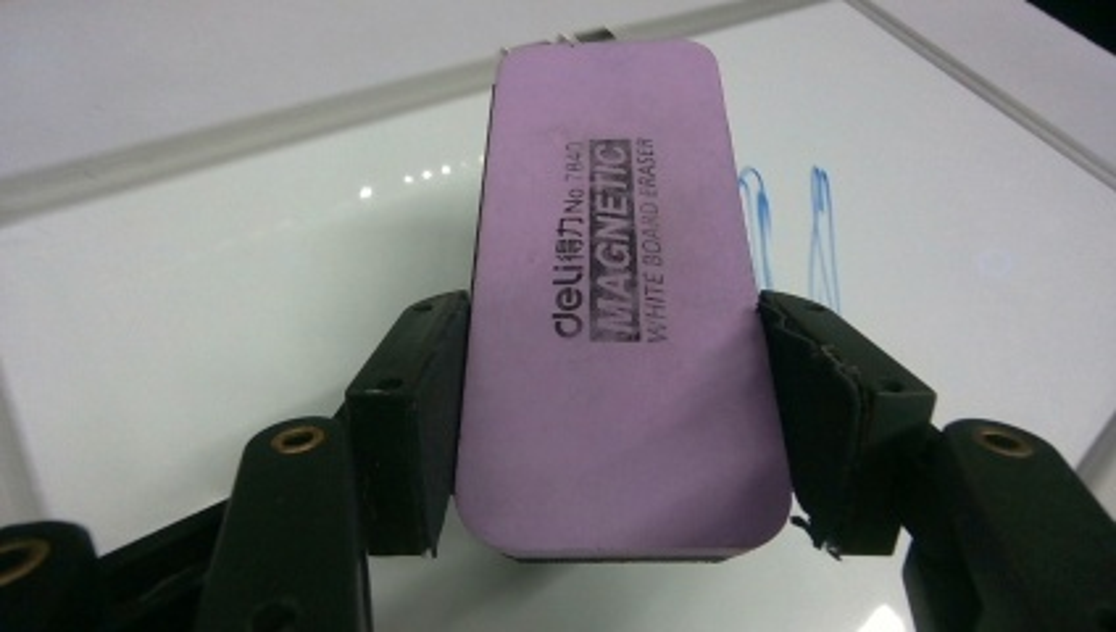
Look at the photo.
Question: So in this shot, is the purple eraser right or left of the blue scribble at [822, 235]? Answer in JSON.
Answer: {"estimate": "left"}

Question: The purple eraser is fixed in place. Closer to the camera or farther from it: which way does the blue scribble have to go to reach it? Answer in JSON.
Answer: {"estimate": "closer"}

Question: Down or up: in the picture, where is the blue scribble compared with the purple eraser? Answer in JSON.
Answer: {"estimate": "up"}

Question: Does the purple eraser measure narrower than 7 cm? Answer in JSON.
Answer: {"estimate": true}

